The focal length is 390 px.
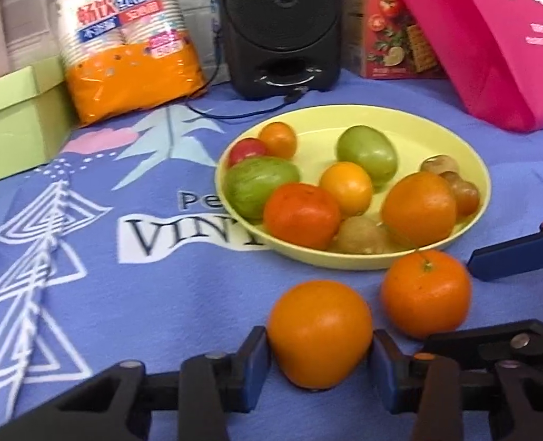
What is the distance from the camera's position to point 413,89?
390 mm

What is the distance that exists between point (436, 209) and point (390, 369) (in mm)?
108

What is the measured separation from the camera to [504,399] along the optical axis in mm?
71

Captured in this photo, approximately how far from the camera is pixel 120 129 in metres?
0.36

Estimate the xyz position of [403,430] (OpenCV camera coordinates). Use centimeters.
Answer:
(4.8, 7.9, 12.6)

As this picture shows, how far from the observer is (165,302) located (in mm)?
182

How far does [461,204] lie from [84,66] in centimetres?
36.4

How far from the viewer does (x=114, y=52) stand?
0.35 meters

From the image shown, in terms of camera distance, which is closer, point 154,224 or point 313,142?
point 154,224

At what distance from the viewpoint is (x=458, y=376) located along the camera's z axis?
0.281 feet

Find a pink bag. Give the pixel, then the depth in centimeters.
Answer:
(489, 2), 30.2 centimeters

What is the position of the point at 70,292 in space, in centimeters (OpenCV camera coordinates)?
(-11.1, 3.7, 19.2)

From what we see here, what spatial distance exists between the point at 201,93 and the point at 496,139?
1.015 ft

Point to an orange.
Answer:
[318,332]

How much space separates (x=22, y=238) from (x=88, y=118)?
0.591ft

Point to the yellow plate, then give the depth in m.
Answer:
(410,128), 0.303 m

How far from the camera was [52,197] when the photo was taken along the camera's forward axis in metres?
0.28

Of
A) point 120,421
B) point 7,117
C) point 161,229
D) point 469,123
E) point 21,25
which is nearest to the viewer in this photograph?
point 120,421

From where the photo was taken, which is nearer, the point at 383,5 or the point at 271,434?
the point at 271,434

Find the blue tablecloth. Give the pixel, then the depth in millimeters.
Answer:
(41, 266), 208 millimeters

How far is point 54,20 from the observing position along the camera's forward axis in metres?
0.34
